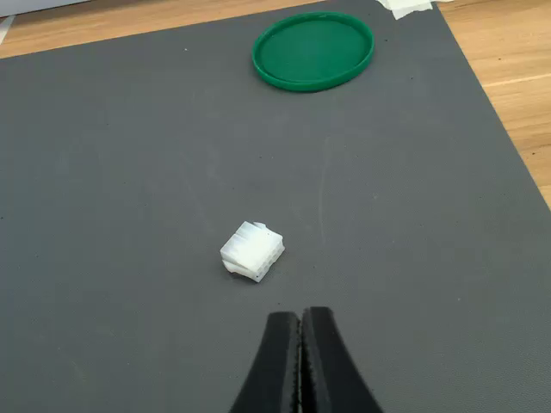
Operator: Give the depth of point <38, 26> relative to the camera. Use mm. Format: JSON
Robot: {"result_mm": 472}
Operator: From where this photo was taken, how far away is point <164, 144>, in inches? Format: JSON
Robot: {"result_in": 13.7}
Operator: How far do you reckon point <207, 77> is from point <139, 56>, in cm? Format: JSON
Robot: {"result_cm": 6.9}
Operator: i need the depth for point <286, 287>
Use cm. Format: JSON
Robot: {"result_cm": 26.5}
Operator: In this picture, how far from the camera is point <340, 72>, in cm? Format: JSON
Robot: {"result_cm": 36.9}
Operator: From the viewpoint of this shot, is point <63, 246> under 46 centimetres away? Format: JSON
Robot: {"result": true}
